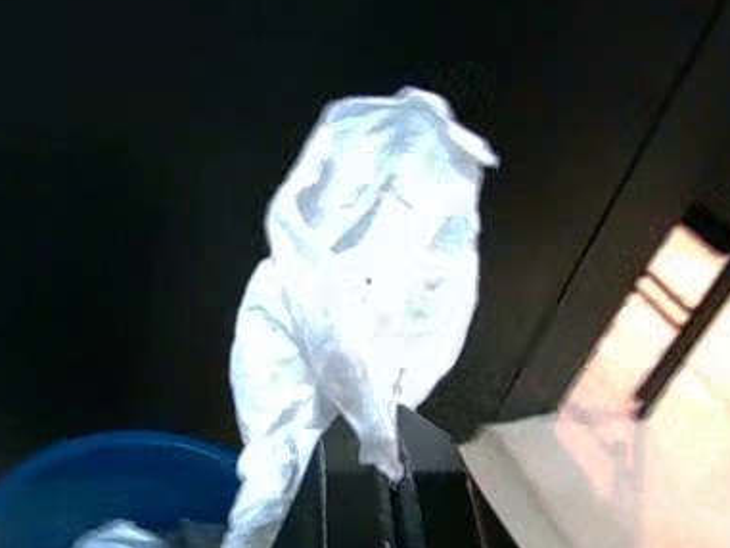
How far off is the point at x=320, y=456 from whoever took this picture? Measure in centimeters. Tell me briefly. The estimated depth of the point at x=320, y=456 from the camera is 8.7 cm.
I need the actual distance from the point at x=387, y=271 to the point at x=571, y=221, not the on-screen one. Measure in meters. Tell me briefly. The distance of the point at x=387, y=271 from the point at x=571, y=221 is about 0.841 m.
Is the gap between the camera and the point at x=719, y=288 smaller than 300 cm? Yes
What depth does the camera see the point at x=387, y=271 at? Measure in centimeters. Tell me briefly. The point at x=387, y=271 appears at a camera distance of 11.6 cm.
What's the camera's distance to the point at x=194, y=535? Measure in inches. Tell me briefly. The point at x=194, y=535 is at a depth of 27.5 in.
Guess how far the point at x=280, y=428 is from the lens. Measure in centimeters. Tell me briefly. In this image, the depth of the point at x=280, y=428 is roughly 11.0 cm.
